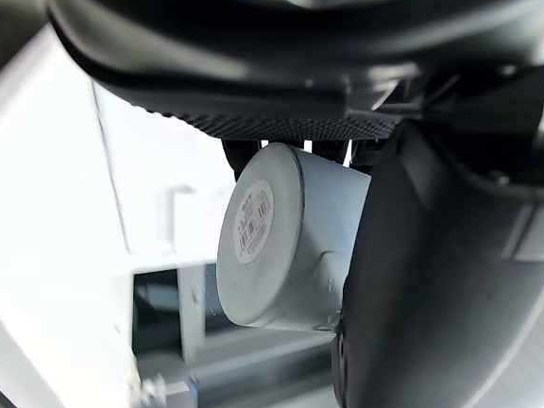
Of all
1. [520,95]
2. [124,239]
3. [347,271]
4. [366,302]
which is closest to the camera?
[520,95]

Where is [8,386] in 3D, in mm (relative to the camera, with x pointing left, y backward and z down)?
(248, -270, 171)

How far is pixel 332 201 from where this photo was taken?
9.3 centimetres

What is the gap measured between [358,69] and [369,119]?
0.018 m

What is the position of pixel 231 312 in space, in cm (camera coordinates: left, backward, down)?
(1.5, -10.9, 4.2)

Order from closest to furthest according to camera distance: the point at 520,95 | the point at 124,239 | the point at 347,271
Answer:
the point at 520,95 → the point at 347,271 → the point at 124,239

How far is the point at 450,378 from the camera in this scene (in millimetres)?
56

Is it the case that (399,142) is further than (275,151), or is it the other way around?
(275,151)

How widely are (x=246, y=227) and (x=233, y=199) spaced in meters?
0.022

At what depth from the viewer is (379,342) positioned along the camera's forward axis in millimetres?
61

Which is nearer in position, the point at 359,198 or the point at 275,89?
the point at 275,89

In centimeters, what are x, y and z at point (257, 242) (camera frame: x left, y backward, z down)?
(0.5, -10.4, 1.4)

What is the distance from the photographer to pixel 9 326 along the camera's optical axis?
239 mm

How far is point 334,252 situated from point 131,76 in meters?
0.068

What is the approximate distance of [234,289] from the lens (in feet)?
0.366

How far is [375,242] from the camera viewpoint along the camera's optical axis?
2.43 inches

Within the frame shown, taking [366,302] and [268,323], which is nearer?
[366,302]

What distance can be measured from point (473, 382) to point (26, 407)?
1.389 feet

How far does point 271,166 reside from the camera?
0.349 ft

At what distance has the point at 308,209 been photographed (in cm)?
8.7

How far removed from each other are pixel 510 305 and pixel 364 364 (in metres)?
0.035

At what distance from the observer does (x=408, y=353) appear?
5.7 centimetres

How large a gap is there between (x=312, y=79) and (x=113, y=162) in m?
0.815
